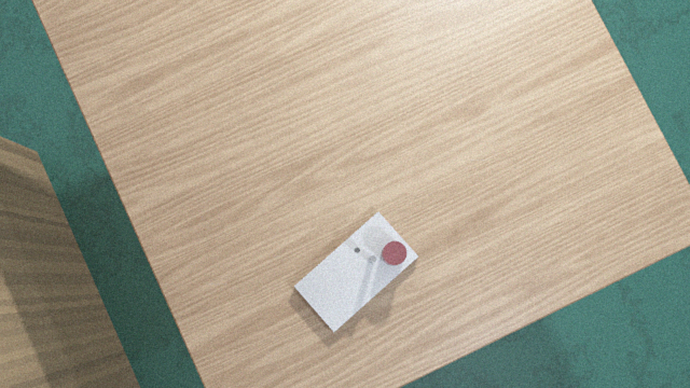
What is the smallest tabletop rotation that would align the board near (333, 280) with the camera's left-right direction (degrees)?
42
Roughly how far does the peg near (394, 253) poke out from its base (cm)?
4.1
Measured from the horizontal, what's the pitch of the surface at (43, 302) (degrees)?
90
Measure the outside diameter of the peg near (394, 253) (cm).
3.1
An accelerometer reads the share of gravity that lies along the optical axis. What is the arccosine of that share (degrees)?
6
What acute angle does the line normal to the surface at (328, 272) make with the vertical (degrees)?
0
